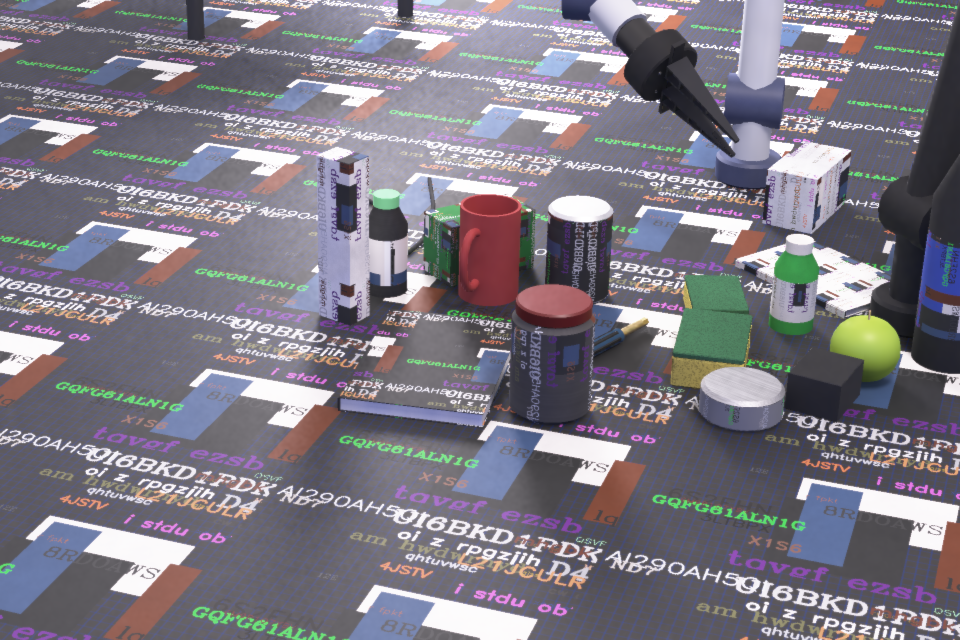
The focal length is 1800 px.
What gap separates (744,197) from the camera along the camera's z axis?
2.39 m

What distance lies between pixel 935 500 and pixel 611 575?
0.34 meters

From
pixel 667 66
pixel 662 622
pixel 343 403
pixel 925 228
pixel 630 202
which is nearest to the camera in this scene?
pixel 662 622

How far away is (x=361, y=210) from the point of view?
1.96m

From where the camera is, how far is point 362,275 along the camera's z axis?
6.549ft

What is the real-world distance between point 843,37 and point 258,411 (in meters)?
1.63

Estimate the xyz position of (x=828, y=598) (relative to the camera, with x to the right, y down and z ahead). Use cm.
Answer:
(29.8, 23.8, 153.9)

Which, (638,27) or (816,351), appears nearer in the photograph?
(816,351)

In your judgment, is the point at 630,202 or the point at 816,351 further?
the point at 630,202

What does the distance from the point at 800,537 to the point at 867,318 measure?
353 millimetres

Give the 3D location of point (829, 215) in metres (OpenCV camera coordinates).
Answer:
(0.452, -0.135, 2.329)

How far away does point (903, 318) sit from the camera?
2.00m

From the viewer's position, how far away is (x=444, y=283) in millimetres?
2113

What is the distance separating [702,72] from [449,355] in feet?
3.74

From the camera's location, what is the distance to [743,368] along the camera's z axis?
72.99 inches

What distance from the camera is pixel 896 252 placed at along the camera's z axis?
6.575 ft

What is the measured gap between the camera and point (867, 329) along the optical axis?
1878mm
